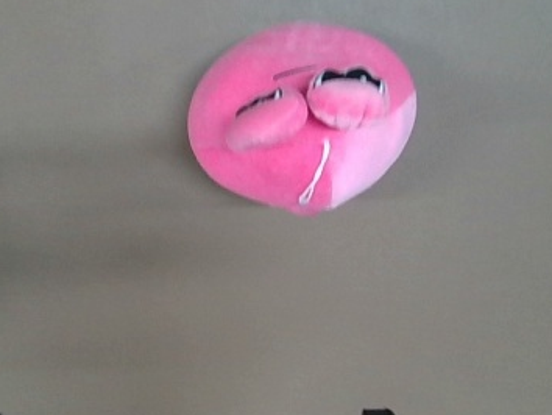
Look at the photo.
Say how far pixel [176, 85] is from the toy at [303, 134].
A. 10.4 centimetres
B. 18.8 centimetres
B.
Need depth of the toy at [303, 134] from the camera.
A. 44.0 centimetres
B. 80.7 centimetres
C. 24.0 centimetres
A.
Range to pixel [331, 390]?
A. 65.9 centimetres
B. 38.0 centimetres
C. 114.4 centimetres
A.
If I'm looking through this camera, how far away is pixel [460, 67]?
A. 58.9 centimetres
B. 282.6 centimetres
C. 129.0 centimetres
A.
